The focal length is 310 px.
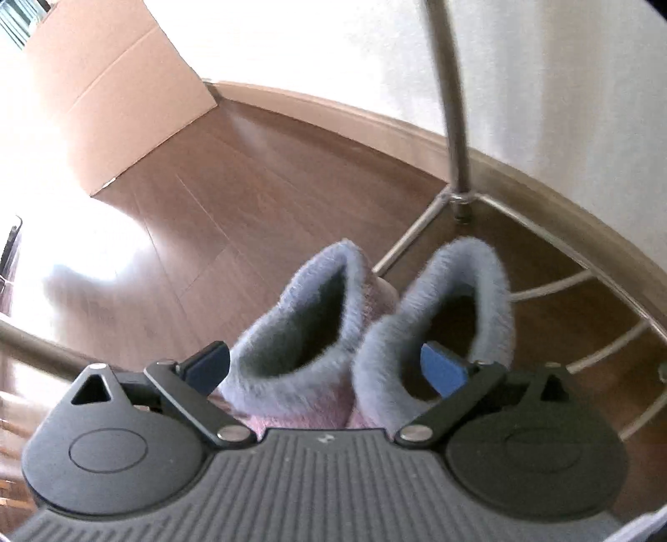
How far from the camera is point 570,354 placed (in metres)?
0.533

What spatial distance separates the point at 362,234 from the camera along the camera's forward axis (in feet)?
2.897

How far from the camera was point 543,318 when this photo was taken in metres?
0.599

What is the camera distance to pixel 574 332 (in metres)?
0.548

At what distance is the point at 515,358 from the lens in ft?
1.922

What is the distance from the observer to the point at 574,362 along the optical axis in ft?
1.684
